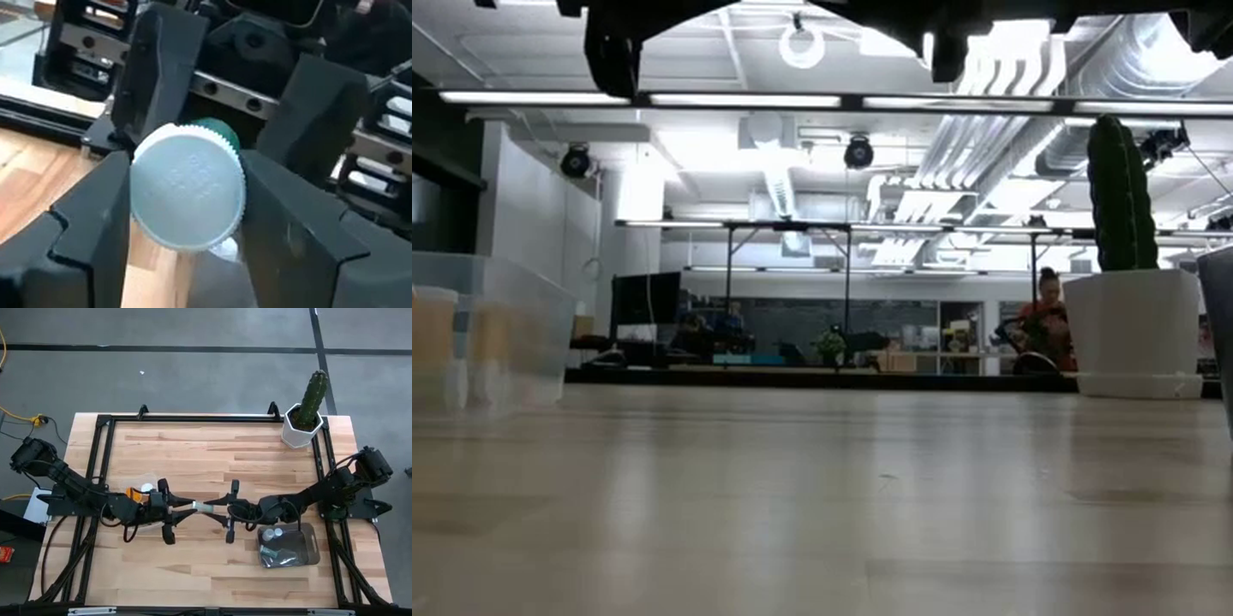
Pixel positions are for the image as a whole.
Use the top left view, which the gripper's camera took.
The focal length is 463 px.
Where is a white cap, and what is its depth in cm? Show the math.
Position in the image: (185, 184)
Edges: (188, 124), (188, 251)
Span in pixels = 251 - 124 = 127 px
Physical span ≈ 2.6 cm
Distance from the camera = focal length · physical span / span in pixels = 463 · 2.6 / 127 = 9.5 cm
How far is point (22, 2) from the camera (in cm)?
515.1
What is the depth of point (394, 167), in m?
0.18
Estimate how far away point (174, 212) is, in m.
0.10
